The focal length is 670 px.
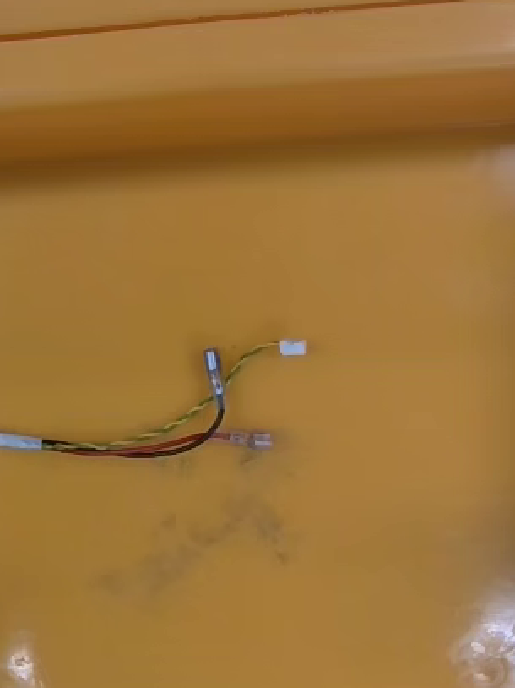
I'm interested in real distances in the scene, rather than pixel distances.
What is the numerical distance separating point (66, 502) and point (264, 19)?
0.173 m

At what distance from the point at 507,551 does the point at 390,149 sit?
0.156 meters

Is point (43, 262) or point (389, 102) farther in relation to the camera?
point (43, 262)

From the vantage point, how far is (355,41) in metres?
0.164

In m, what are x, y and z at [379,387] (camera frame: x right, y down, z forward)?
(0.043, 0.016, 0.245)

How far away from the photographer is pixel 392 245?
0.237 metres

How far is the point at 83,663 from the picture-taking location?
0.254 metres

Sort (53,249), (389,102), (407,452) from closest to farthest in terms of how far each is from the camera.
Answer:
(389,102) < (53,249) < (407,452)

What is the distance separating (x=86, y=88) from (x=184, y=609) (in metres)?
0.190

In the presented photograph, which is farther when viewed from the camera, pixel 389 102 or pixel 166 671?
pixel 166 671

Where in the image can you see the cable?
(10, 442)

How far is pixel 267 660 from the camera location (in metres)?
0.260

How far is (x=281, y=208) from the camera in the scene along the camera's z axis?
232mm

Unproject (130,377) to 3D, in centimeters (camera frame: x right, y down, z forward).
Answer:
(-4.6, 1.2, 23.7)

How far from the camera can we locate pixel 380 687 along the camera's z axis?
0.871 ft

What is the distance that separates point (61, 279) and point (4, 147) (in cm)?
4.7

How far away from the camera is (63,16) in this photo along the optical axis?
0.157 meters

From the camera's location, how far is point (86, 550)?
0.807 ft
